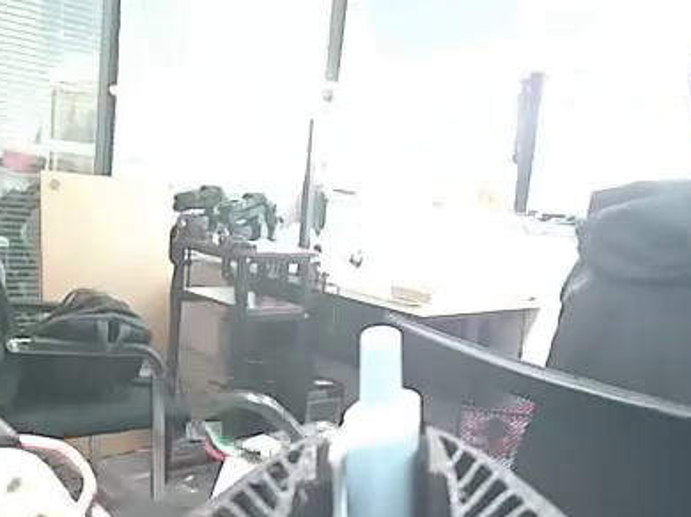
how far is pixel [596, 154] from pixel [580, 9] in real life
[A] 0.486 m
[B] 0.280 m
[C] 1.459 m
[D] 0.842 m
[A]
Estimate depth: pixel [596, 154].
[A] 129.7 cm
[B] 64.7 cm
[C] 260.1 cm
[C]
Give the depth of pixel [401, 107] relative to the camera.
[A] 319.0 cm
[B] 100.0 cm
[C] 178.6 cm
[A]
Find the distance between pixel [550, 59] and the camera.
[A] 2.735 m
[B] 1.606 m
[A]
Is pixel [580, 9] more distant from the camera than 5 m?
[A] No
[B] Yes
[A]
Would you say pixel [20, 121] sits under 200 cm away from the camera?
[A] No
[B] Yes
[A]
